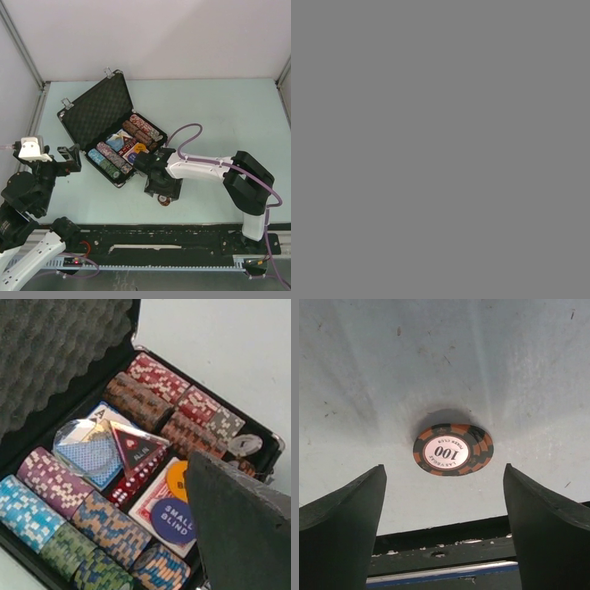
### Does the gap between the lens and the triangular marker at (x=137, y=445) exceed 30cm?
Yes

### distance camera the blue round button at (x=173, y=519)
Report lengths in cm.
48.7cm

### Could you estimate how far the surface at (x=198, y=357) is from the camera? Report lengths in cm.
67.4cm

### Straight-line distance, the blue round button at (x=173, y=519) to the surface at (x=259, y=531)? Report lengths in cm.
38.5cm

